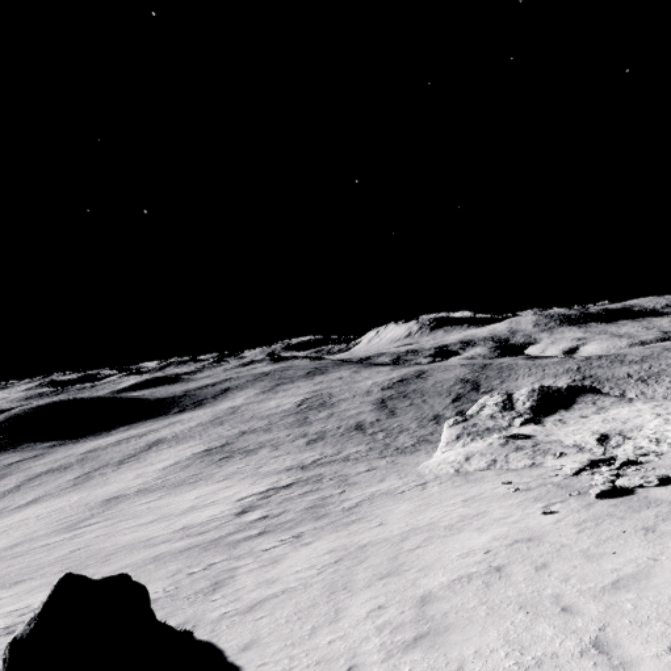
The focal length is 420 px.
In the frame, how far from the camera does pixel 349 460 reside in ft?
142

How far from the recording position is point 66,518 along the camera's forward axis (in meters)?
41.8

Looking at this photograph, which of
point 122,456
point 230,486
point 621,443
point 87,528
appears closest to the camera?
point 621,443

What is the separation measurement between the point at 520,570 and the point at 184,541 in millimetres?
18863

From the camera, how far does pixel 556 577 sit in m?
8.73

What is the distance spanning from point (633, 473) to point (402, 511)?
1055 centimetres

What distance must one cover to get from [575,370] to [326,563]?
76.2 meters

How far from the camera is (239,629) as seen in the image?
33.4ft

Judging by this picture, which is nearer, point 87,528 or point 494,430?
point 87,528

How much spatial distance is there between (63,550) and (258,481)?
52.7 feet

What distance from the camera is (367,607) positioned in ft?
31.7

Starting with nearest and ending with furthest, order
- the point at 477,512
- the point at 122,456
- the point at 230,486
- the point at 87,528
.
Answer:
the point at 477,512 < the point at 87,528 < the point at 230,486 < the point at 122,456

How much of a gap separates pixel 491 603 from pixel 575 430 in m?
30.0

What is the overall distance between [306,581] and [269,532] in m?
8.93

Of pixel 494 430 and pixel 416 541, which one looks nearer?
pixel 416 541

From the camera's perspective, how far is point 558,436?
32.2 m

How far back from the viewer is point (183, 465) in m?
58.4

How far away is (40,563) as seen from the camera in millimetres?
24323

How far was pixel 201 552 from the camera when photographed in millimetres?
19701

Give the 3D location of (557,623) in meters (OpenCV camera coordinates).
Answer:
(3.97, 5.17, 6.91)

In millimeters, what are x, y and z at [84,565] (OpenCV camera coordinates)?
(-12728, 11920, 21904)

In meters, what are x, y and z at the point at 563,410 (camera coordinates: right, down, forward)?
(23.86, 8.02, 41.52)
